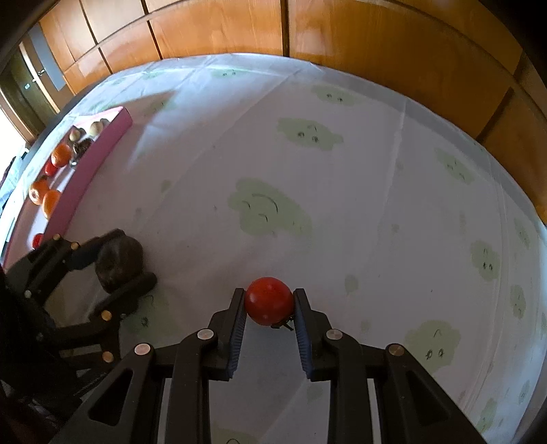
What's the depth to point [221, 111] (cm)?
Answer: 20.6 cm
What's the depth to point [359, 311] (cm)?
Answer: 12.7 cm
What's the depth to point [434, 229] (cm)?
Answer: 14.6 cm
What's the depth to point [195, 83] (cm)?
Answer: 24.2 cm
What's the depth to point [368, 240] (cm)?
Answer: 14.6 cm
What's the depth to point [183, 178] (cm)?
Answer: 17.1 cm
